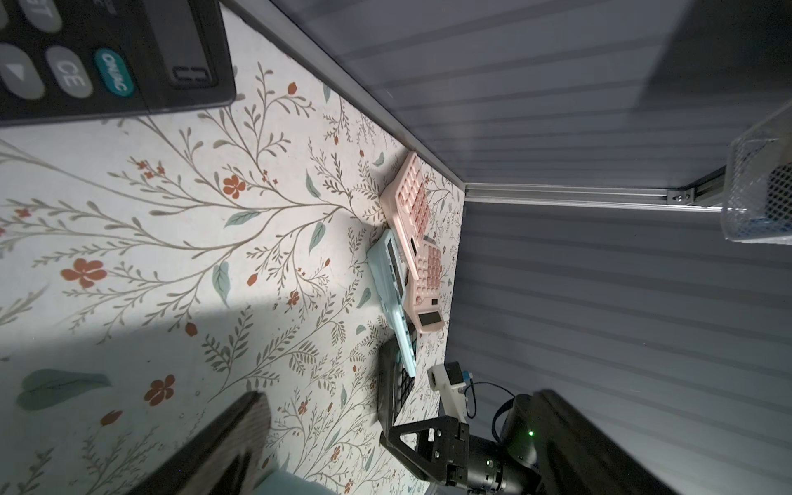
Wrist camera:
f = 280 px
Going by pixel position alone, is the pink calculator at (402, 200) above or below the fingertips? Above
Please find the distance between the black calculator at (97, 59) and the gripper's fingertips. Around 18.0 centimetres
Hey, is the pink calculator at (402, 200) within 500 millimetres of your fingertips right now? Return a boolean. True
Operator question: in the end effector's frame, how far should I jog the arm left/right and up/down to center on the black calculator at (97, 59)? 12.7 centimetres to the left, then 10.2 centimetres up
